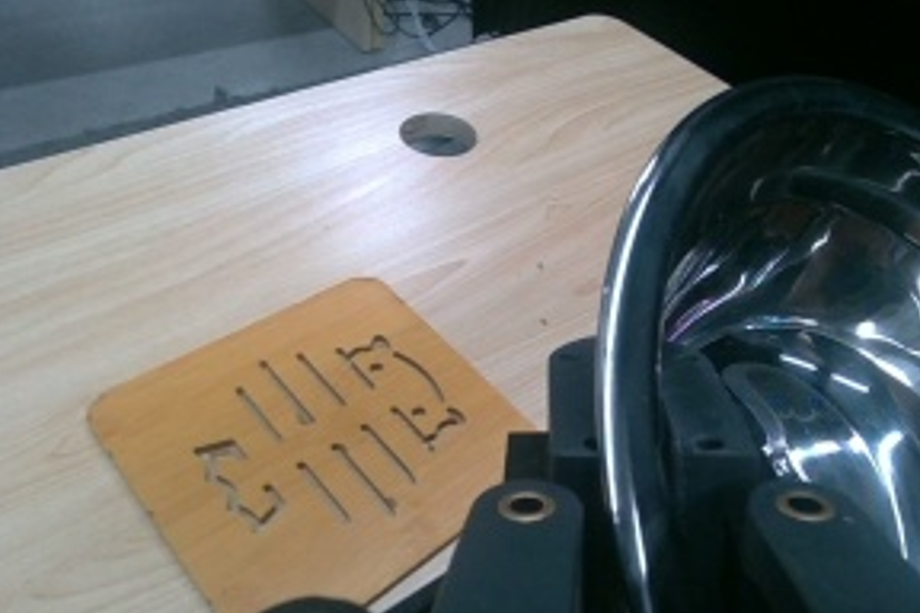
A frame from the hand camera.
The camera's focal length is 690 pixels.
Q: Moving sideways, through which edge could the orange wooden coaster at pixel [308, 445] leave the frame only after the longer trip: right or left?
A: right
Q: If the shiny steel bowl at pixel [838, 257] were shoved to the left across the picture, would it head toward the edge or the middle?
A: the middle
